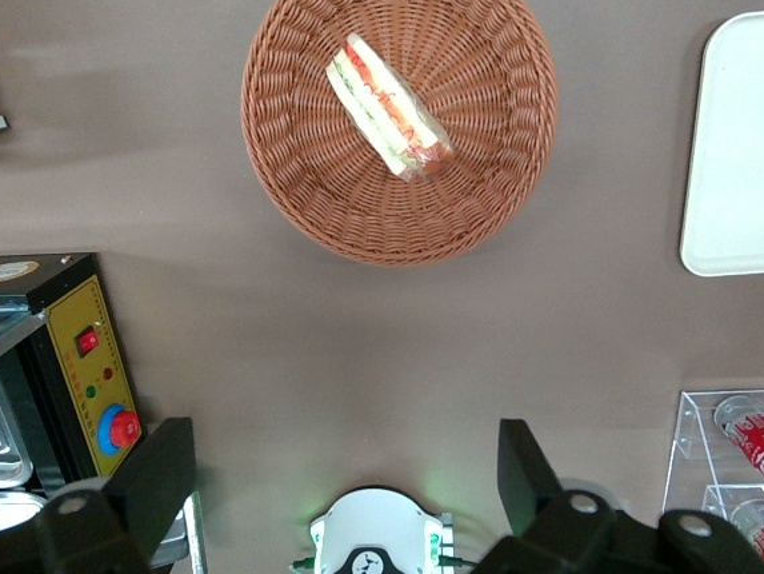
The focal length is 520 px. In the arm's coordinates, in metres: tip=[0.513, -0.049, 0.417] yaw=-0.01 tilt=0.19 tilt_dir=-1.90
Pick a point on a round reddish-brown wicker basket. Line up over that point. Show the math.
Round reddish-brown wicker basket: at (306, 187)
Where the gripper would land: (397, 180)
Error right in the image ≈ -0.095 m
Error up in the image ≈ -0.005 m
Image right, in the arm's axes = (cos(yaw), sin(yaw)) = (cos(-0.01), sin(-0.01)) = (1.000, -0.010)
Image up, in the arm's axes = (-sin(yaw), cos(yaw)) = (0.010, 1.000)
Move = error right · image right + error up · image up = -0.095 · (1.000, -0.010) + (-0.005) · (0.010, 1.000) = (-0.095, -0.004) m
Target = tip + move = (0.513, -0.049) + (-0.095, -0.004) = (0.418, -0.053) m
Length of the move = √((-0.095)² + (-0.004)²) = 0.095 m
Lined up already (within 0.02 m)? 0.095 ≥ 0.02, so no
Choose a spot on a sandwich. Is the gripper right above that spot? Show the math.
Sandwich: at (388, 110)
Where the gripper would land: (397, 180)
Error right in the image ≈ -0.004 m
Error up in the image ≈ 0.077 m
Image right, in the arm's axes = (cos(yaw), sin(yaw)) = (cos(-0.01), sin(-0.01)) = (1.000, -0.010)
Image up, in the arm's axes = (-sin(yaw), cos(yaw)) = (0.010, 1.000)
Move = error right · image right + error up · image up = -0.004 · (1.000, -0.010) + 0.077 · (0.010, 1.000) = (-0.003, 0.077) m
Target = tip + move = (0.513, -0.049) + (-0.003, 0.077) = (0.510, 0.028) m
Length of the move = √((-0.003)² + 0.077²) = 0.077 m
Lined up (within 0.02 m)? 0.077 ≥ 0.02, so no
